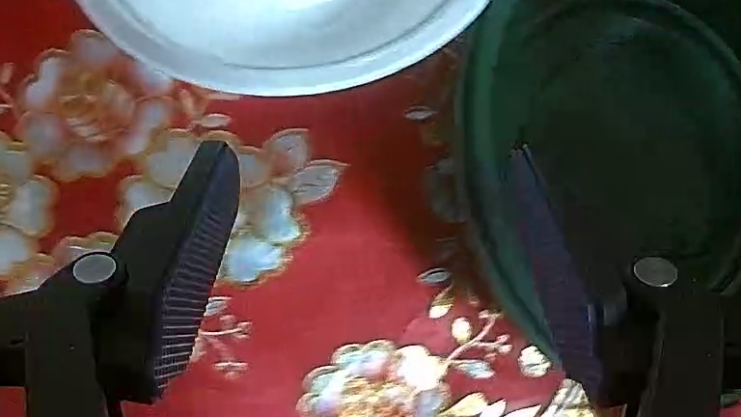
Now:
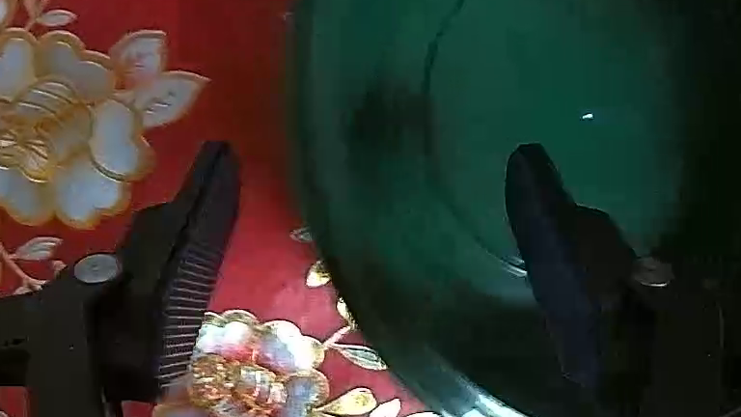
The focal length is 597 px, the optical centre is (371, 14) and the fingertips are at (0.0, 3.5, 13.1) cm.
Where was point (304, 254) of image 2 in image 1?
[428, 292]
